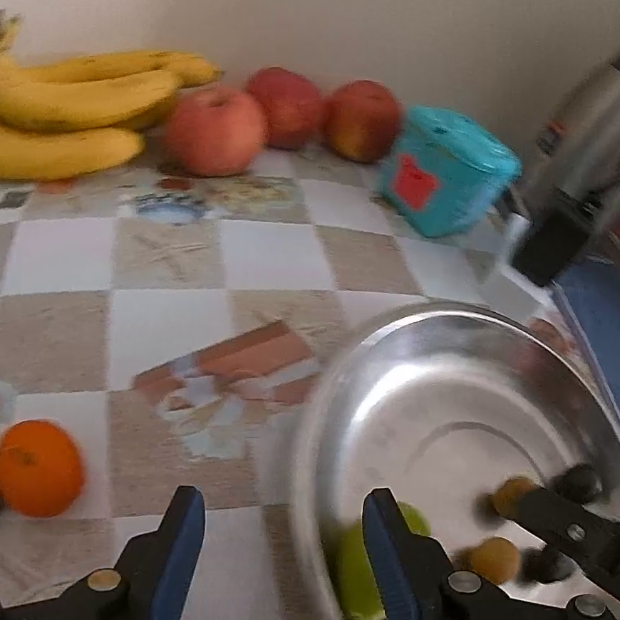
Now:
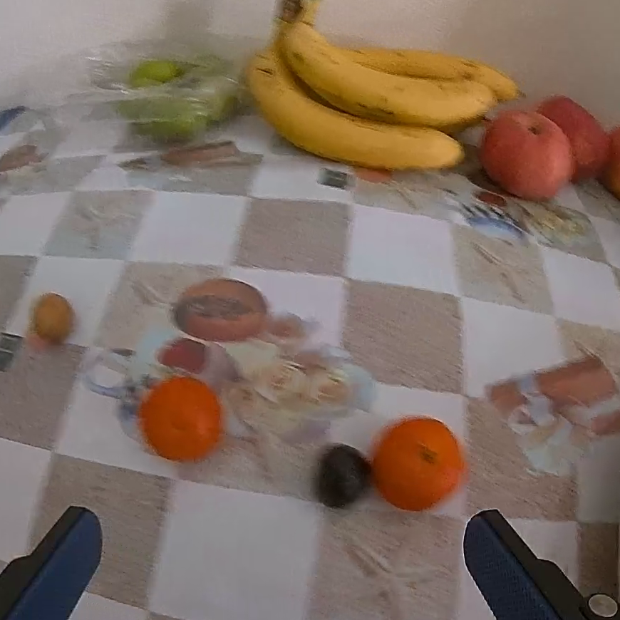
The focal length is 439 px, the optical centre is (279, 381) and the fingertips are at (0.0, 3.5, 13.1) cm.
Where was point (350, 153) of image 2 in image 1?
[30, 170]
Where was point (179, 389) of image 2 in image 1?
out of view
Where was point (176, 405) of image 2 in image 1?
out of view
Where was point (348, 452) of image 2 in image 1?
out of view
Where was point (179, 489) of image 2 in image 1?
out of view
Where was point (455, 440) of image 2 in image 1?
[73, 439]
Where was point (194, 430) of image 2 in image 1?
out of view
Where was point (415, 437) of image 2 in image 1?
[17, 443]
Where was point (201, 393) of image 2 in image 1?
out of view
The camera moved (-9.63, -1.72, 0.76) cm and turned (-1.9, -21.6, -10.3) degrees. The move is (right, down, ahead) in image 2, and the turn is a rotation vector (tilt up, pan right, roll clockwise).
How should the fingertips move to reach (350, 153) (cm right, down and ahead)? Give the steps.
Match in image 1: (30, 170)
Lens distortion: too large to triangulate
Estimated depth ≈ 27.6 cm
Right of the camera ≈ 5.1 cm
Down from the camera ≈ -16.1 cm
From the fingertips = (right, down, depth) − fingertips = (5.1, -16.1, 27.6) − (0.0, 3.5, 13.1) = (5.1, -19.6, 14.5) cm
Would the fingertips close on that exact spot? no
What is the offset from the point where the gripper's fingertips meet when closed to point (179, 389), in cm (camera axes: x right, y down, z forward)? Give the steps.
Match in image 1: out of view, so can't triangulate
Estimated depth ≈ 17.9 cm
Right of the camera = (x − centre x) × depth / focal length = (179 − 279) × 17.9 / 439 = -4.1 cm
Down from the camera = (y − centre y) × depth / focal length = (389 − 381) × 17.9 / 439 = 0.3 cm
From the fingertips = (right, down, depth) − fingertips = (-4.1, 0.3, 17.9) − (0.0, 3.5, 13.1) = (-4.1, -3.2, 4.8) cm
Would the fingertips close on that exact spot? no
